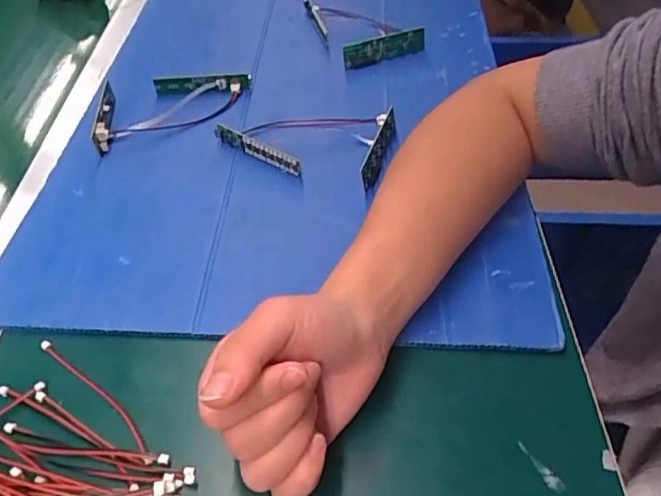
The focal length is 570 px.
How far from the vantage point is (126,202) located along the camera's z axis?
1.402 ft

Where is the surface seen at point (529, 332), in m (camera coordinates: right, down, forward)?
(0.117, 0.050, 0.335)

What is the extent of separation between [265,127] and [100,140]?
12.9 cm

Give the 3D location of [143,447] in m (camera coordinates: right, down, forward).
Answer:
(-0.098, 0.105, 0.299)

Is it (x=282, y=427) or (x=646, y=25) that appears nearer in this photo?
(x=282, y=427)

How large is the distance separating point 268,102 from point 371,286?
0.28m

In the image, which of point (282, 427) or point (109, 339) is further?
point (109, 339)

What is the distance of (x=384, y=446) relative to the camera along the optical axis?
0.30 metres

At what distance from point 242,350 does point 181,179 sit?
245 millimetres

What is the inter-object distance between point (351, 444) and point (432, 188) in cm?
15.2

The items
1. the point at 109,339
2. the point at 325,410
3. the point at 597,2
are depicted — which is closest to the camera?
the point at 325,410

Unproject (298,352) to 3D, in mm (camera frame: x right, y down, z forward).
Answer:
(-15, 47, 257)

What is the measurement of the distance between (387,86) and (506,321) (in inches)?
10.16

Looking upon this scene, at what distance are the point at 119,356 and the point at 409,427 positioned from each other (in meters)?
0.17

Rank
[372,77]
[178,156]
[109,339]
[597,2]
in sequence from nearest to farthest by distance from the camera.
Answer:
[109,339] < [178,156] < [372,77] < [597,2]

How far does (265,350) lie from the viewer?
241 millimetres

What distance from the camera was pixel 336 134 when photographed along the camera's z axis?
458mm

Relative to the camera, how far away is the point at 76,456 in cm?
29.7

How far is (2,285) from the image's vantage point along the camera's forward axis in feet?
1.20

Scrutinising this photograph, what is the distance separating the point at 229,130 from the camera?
0.44m

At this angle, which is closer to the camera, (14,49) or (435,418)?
(435,418)

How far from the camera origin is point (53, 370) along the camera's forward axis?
0.33 meters

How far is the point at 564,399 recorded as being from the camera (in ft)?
1.02
